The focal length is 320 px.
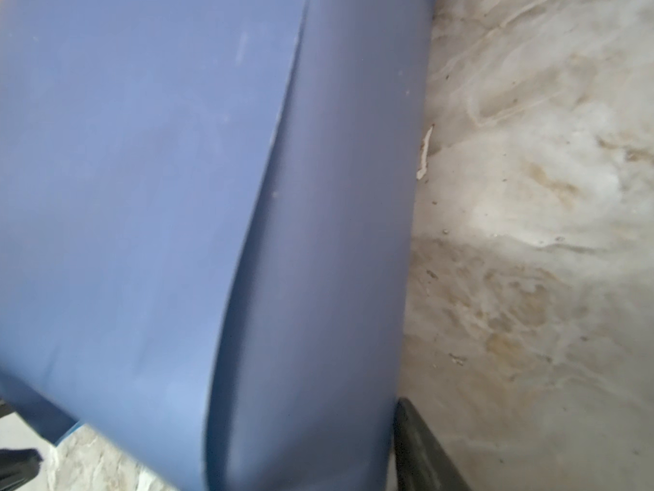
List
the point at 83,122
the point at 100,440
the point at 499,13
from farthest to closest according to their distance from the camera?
1. the point at 100,440
2. the point at 499,13
3. the point at 83,122

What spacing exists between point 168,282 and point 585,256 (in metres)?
0.111

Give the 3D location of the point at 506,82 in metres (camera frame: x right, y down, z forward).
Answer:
(0.061, -0.052, 0.109)

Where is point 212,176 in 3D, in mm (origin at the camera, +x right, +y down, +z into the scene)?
(-21, -12, 60)

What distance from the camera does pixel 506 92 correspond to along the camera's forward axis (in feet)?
0.358

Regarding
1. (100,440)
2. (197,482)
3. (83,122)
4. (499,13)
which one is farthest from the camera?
(100,440)

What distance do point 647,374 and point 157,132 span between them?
134mm

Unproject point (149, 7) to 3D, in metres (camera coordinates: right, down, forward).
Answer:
(-0.041, -0.051, 0.072)

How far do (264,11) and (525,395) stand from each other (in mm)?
116

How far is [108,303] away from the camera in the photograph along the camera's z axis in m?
0.065

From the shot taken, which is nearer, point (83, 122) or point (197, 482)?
point (197, 482)

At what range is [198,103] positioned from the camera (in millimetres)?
63

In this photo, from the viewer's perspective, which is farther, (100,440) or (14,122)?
(100,440)

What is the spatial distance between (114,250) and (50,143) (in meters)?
0.042

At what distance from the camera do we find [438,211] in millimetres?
114

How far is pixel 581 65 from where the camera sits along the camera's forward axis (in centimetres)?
10.1

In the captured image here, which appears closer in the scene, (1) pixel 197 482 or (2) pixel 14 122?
(1) pixel 197 482

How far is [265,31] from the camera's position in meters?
0.059

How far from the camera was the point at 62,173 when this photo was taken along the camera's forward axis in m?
0.079

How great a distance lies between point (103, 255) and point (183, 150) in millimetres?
27

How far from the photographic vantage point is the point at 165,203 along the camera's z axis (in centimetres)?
6.3

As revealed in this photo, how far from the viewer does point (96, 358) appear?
6.5 cm

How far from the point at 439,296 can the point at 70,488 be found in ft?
0.729
